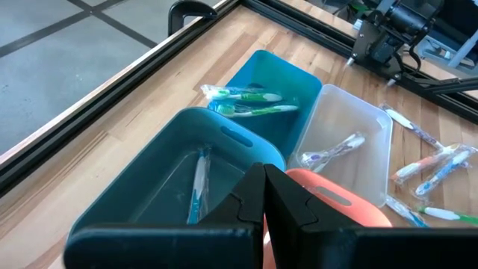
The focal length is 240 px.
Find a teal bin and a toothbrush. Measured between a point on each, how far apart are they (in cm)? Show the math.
Teal bin: pixel (145, 199), depth ~ 29.0 cm
Toothbrush: pixel (441, 213), depth ~ 38.4 cm
Gap across the image ~ 43.9 cm
Depth gap = 38.4 - 29.0 = 9.4 cm
Total distance = sqrt(gap across the image**2 + depth gap**2) = sqrt(43.9**2 + 9.4**2) = 44.9 cm
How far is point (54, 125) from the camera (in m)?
0.305
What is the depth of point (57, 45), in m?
1.504
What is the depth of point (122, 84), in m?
0.366
